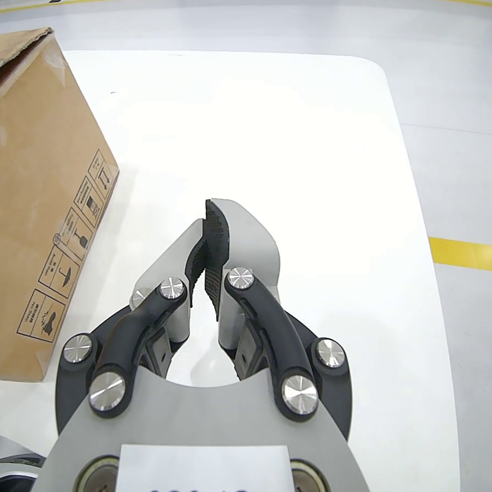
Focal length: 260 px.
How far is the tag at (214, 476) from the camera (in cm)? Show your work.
Actual span ≈ 3.2 cm
Edge pixels: (117, 476), (291, 476)
Span in the image = 291 - 117 = 174 px
Distance = focal length × actual span / span in the image = 260 × 3.2 / 174 = 4.8 cm
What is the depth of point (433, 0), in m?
1.817
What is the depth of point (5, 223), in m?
0.169
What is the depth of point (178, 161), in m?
0.333
